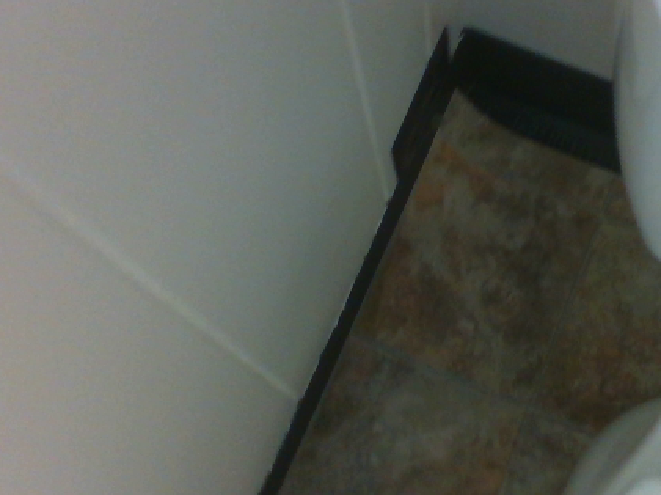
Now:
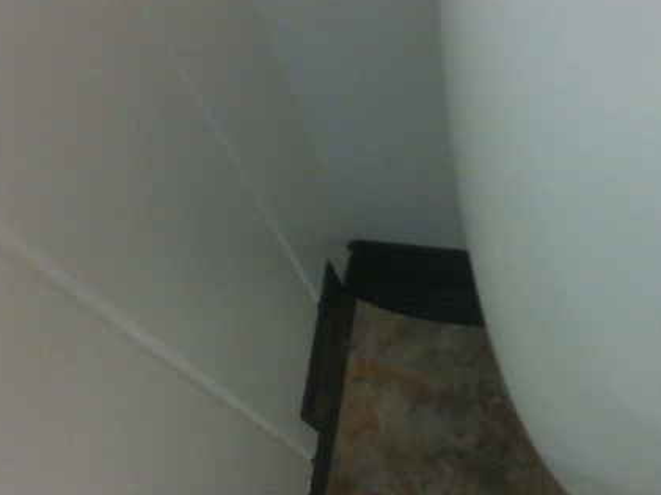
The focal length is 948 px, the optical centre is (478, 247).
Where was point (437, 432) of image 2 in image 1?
[491, 230]
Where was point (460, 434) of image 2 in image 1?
[511, 237]
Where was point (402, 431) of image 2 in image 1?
[463, 220]
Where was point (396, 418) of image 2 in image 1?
[460, 209]
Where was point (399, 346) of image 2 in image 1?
[478, 151]
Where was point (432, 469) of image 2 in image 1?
[479, 257]
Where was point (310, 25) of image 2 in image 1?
out of view
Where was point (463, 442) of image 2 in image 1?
[512, 244]
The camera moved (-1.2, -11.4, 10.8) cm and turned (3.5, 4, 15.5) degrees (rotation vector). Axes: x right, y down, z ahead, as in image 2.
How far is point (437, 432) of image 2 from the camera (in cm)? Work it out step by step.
Same point in image 1: (491, 230)
Lens distortion: small
With the camera's turn undone = (491, 230) rotated by (-3.5, -4, -15.5) degrees = (428, 293)
Parallax in y = 293 - 432 = -139 px
Pixels from centre = 293 - 247 = 46 px
Depth = (focal length · move down - pixels from centre · move ahead) / parallax = (948 · (-11.4) - 46 · 10.8) / (-139) = (-10807.2 - 496.8) / (-139) = -11304 / (-139) = 81.3 cm
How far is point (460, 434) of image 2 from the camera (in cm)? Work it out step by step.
Same point in image 1: (511, 237)
Lens distortion: small
With the camera's turn undone = (511, 237) rotated by (-3.5, -4, -15.5) degrees = (449, 295)
Parallax in y = 295 - 434 = -139 px
Pixels from centre = 295 - 247 = 48 px
Depth = (focal length · move down - pixels from centre · move ahead) / parallax = (948 · (-11.4) - 48 · 10.8) / (-139) = (-10807.2 - 518.4) / (-139) = -11325.6 / (-139) = 81.5 cm
